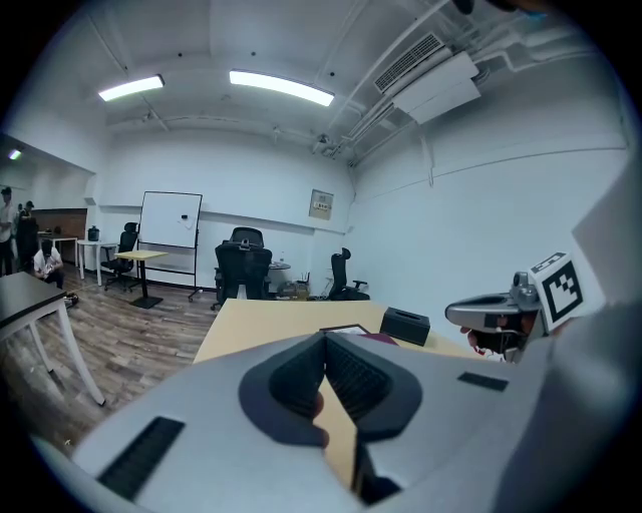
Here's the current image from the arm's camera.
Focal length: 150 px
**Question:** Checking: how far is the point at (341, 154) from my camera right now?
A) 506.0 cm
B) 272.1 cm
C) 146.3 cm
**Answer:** B)

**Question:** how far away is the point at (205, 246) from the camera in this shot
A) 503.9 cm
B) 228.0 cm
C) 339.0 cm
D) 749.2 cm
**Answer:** B)

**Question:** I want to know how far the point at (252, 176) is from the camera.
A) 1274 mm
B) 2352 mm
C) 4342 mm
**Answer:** B)

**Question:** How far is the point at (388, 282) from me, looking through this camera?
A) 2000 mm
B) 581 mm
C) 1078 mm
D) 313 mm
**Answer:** A)

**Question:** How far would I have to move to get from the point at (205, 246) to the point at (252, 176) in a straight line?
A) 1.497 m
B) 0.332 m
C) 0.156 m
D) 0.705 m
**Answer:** A)

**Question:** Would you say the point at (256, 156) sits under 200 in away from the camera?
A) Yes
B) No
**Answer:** A)

